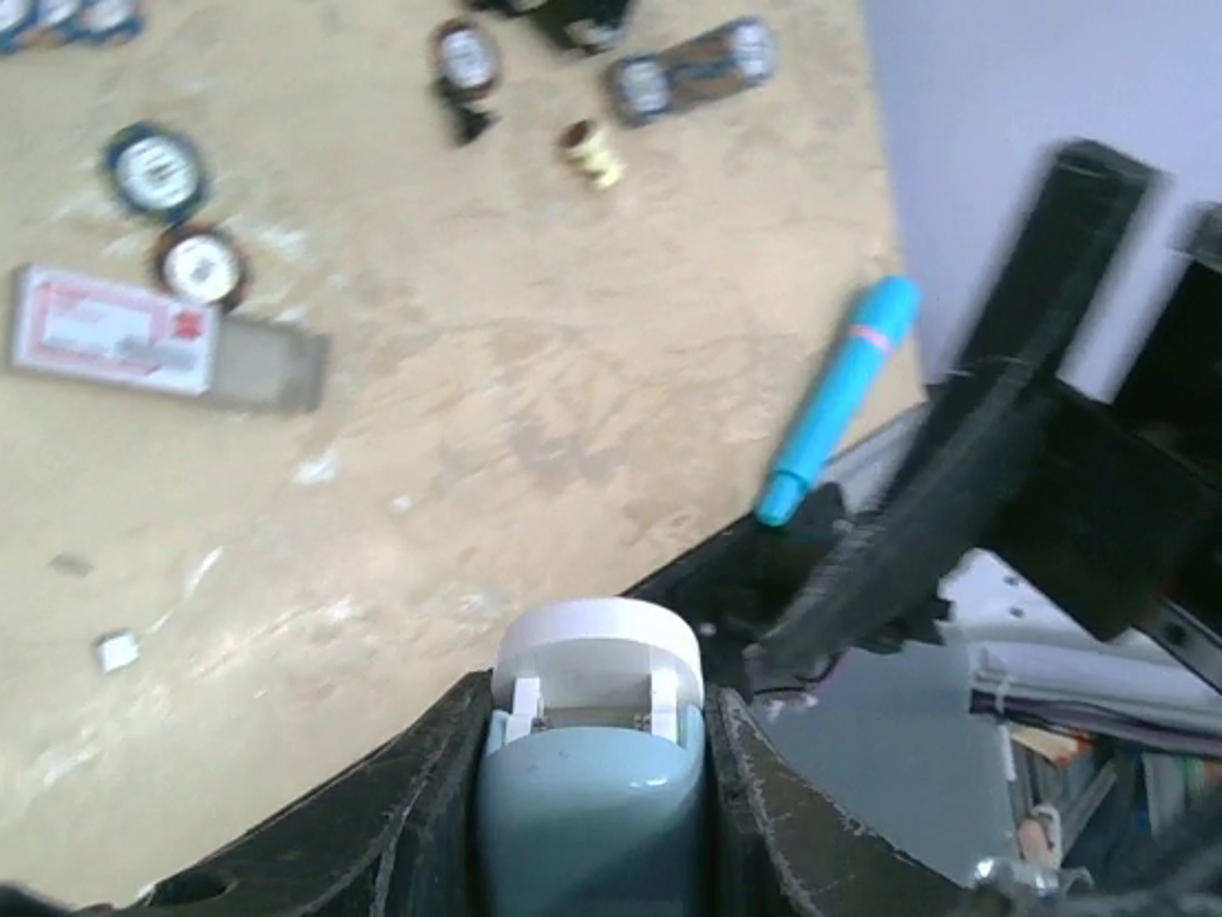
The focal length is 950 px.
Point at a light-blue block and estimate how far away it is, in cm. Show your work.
Pixel: (597, 887)
Endpoints: (476, 832), (703, 827)
Apparent size = √((703 − 476)² + (832 − 827)²) = 227 px
Real size ≈ 2.6 cm
Depth = focal length × real size ÷ apparent size = 950 × 2.6 ÷ 227 = 10.9 cm
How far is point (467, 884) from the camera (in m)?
0.11
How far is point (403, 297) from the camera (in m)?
0.47
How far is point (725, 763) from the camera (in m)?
0.11
